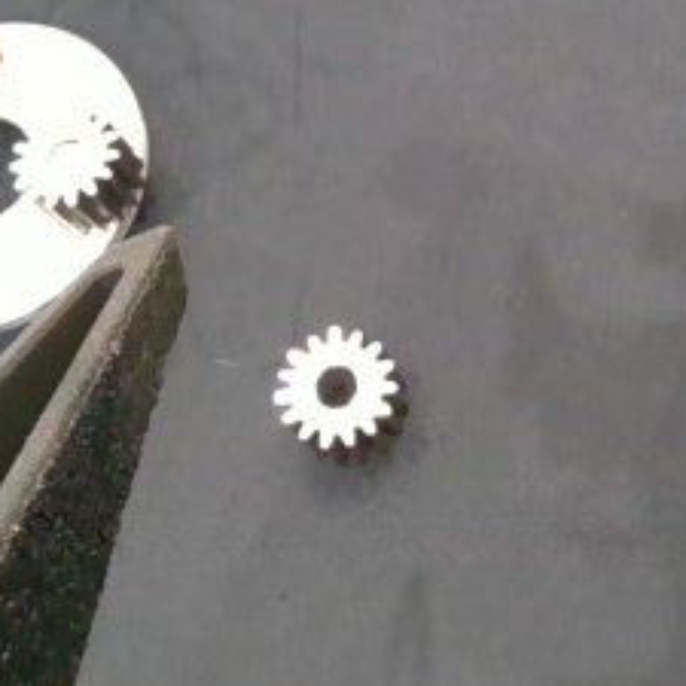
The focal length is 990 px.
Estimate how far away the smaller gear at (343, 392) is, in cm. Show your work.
True span ≈ 3.9 cm
Edges: (300, 436), (382, 354)
Span in the image = √((382 − 300)² + (436 − 354)²) = 116 px
Distance = focal length × true span / span in the image = 990 × 3.9 / 116 = 33.3 cm
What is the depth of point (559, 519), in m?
0.340
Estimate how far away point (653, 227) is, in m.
0.374
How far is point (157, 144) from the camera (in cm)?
40.5
